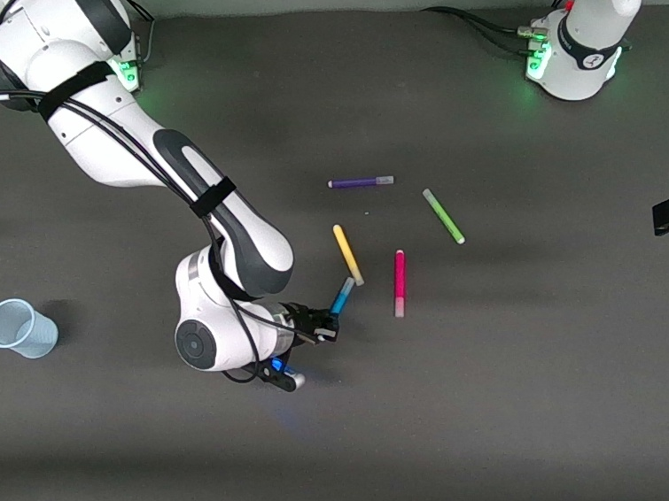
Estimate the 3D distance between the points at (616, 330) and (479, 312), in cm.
24.5
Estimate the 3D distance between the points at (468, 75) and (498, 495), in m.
0.857
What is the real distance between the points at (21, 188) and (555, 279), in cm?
109.1
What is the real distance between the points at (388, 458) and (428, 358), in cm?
19.0
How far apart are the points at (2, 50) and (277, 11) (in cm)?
75.9
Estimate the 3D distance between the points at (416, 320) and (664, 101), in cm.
72.3
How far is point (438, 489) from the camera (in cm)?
97.2
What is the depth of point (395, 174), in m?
1.184
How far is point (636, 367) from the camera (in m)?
1.024
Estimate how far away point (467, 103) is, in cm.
123.8
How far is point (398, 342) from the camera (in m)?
1.064
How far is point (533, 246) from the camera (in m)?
1.113
